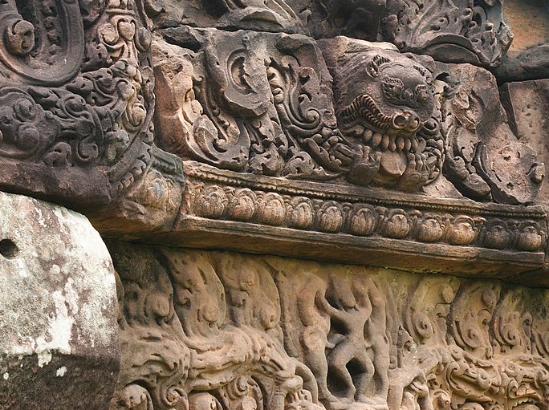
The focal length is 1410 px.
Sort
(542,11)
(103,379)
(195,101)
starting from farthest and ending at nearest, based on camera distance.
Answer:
(542,11) → (195,101) → (103,379)

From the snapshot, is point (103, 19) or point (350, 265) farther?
point (350, 265)

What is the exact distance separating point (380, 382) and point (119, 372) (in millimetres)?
1133

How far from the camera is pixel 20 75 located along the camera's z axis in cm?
383

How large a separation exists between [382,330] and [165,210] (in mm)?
1161

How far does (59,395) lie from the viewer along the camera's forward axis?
369 cm

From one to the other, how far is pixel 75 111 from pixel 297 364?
4.35 feet

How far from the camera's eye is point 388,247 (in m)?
4.91

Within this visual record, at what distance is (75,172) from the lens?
3884 mm

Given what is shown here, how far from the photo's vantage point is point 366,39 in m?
5.04

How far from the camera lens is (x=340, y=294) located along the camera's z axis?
16.4 feet

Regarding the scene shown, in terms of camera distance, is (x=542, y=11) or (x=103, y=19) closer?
(x=103, y=19)

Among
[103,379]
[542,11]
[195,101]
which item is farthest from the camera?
[542,11]

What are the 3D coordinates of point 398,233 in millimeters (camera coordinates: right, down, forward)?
(432, 98, 4900)

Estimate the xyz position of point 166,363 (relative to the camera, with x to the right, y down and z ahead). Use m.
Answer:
(-0.33, 0.49, 4.36)

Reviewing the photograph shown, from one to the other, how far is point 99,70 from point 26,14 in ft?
0.84

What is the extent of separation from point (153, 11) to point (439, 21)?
129 centimetres

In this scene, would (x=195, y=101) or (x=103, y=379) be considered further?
(x=195, y=101)

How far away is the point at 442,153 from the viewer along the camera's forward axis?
5.00m

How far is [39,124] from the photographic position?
12.4ft

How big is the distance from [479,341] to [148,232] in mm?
1632

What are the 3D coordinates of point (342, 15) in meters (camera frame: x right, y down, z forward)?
(0.24, -0.67, 5.00)

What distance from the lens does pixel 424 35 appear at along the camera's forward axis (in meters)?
5.15
